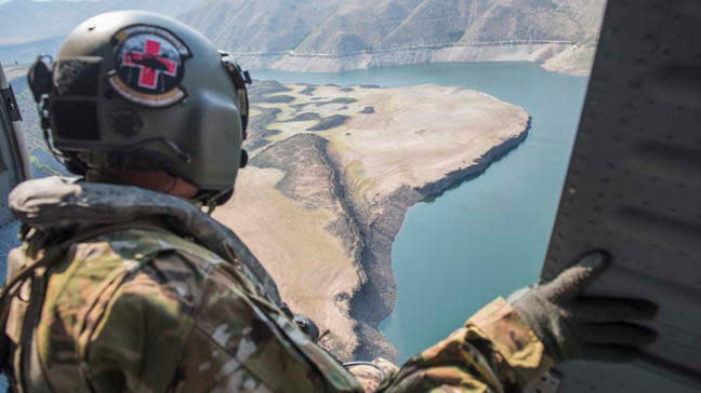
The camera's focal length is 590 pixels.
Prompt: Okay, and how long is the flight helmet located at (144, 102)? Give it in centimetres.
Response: 26.9

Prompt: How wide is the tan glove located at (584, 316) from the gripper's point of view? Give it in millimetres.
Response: 140

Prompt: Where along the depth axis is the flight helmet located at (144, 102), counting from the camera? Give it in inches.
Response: 27.9

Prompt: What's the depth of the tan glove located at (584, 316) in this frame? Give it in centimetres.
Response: 74.3

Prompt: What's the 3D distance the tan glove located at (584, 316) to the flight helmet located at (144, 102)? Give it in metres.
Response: 0.605

